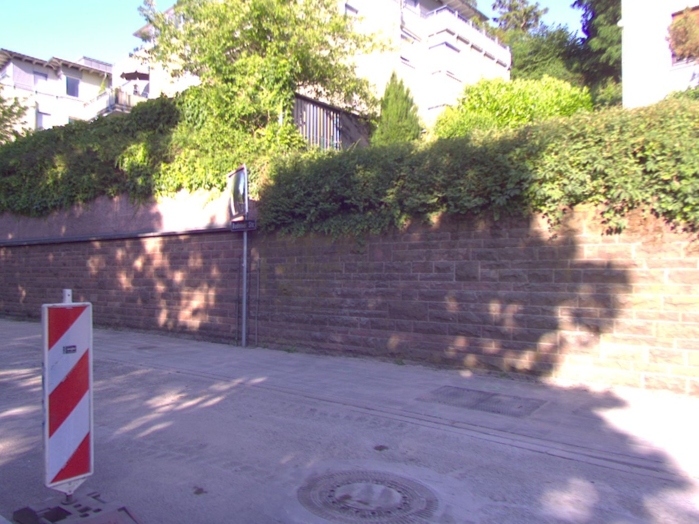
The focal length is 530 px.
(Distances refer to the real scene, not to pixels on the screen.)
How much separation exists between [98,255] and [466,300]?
391 inches

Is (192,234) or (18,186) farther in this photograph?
(18,186)

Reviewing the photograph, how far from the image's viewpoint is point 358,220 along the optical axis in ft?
29.3

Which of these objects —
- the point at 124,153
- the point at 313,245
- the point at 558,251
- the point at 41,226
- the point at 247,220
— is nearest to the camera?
the point at 558,251

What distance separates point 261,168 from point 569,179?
6.18 m

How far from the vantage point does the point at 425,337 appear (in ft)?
27.0

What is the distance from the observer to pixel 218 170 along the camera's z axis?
11.8 metres

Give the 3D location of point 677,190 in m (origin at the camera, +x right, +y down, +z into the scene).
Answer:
(3.74, -0.80, 6.61)

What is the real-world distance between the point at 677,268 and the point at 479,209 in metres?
2.44

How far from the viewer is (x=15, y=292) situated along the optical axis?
15.7 metres

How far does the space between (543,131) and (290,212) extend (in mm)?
4400

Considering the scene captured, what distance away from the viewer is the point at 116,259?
42.6ft

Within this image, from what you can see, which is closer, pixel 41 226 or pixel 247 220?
pixel 247 220

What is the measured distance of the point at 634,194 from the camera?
6.65 metres

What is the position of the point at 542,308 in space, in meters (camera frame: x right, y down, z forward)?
(2.51, 0.59, 7.35)

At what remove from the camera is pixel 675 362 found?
650 centimetres

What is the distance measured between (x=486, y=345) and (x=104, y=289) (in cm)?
985

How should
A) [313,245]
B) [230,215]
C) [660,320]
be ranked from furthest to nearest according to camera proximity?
[230,215]
[313,245]
[660,320]

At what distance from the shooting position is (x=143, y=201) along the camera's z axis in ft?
43.8

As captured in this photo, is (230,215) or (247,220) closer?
(230,215)

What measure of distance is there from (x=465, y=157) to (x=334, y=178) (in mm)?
2246

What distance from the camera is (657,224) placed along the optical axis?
22.0 feet

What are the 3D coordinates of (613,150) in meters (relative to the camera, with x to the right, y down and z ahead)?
(3.31, -1.37, 7.18)
